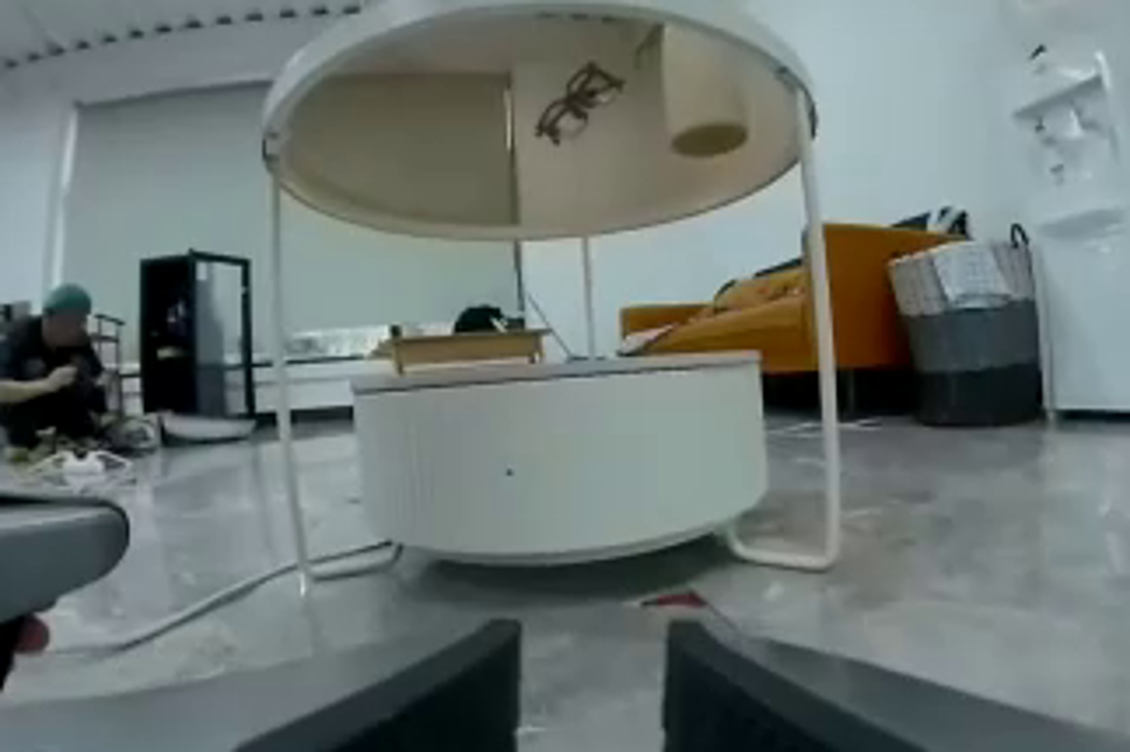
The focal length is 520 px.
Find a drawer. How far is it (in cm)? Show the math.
Location: (558, 456)
Opposite edges: (558, 362), (565, 561)
Size in the image = sqrt((565 - 558)^2 + (561 - 362)^2) = 199 px
Actual size: about 15.4 cm
Distance from the camera = focal length * actual size / size in the image = 520 * 15.4 / 199 = 40.2 cm
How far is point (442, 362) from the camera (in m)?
2.789
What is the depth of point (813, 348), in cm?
137.2
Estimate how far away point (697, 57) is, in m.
0.391
